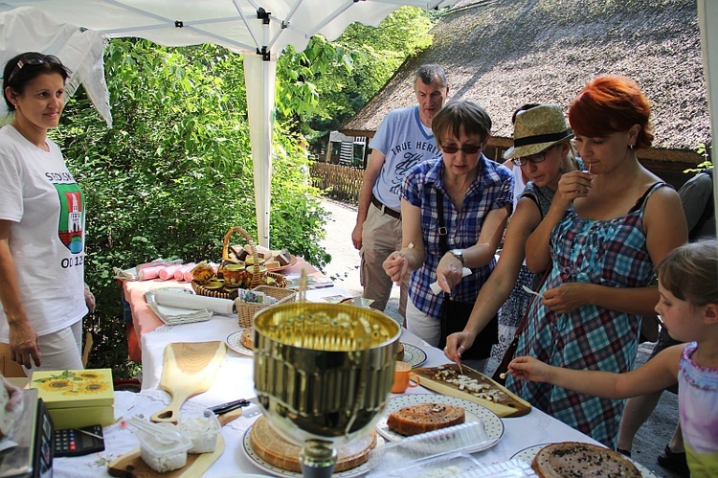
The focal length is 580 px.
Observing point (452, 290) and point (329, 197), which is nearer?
point (452, 290)

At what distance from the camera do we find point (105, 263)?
4762mm

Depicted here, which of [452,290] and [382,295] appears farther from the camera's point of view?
[382,295]

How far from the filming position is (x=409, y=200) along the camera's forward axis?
8.19 feet

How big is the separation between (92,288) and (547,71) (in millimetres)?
8639

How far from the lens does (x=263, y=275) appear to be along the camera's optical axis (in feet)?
9.46

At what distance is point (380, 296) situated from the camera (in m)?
4.04

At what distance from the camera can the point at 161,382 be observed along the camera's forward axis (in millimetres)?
1728

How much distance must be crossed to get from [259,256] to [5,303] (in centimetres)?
143

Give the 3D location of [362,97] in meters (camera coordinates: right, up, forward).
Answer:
(0.14, 6.09, 25.14)

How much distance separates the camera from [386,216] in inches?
154

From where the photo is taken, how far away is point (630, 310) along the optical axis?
1772 mm

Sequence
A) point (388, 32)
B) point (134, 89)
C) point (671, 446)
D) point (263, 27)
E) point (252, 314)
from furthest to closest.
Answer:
point (388, 32)
point (134, 89)
point (263, 27)
point (671, 446)
point (252, 314)

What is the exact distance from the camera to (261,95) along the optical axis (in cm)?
419

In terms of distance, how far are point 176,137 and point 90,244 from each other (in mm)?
1510

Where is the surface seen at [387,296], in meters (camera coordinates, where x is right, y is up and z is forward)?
(0.20, -0.40, 4.07)

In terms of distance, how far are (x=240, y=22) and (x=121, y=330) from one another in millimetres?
2624

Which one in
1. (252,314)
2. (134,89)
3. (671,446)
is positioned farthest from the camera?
(134,89)

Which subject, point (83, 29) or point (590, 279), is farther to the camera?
point (83, 29)

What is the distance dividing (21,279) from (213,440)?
132 centimetres

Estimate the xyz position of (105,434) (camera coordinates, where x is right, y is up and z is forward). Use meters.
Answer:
(-0.60, -0.46, 1.39)

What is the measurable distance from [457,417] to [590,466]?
1.07 ft

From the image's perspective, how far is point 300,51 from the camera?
4.30m
